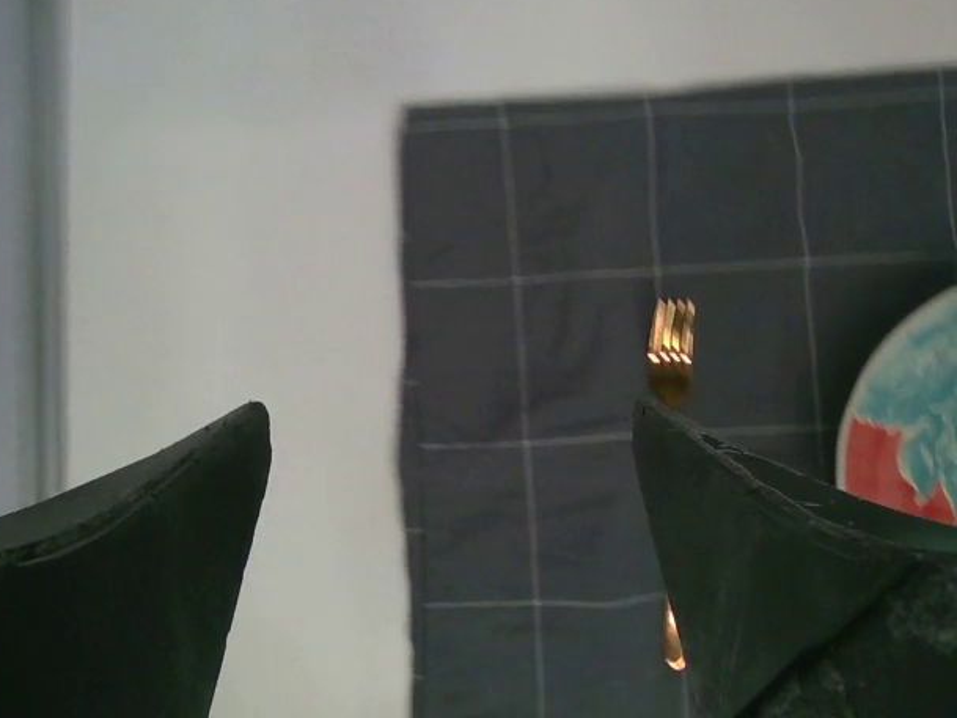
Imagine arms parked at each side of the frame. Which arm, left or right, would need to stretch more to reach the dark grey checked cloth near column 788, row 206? Left.
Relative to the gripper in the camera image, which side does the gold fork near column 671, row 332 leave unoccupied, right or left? Left.
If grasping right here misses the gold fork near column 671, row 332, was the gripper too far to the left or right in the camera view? Left.
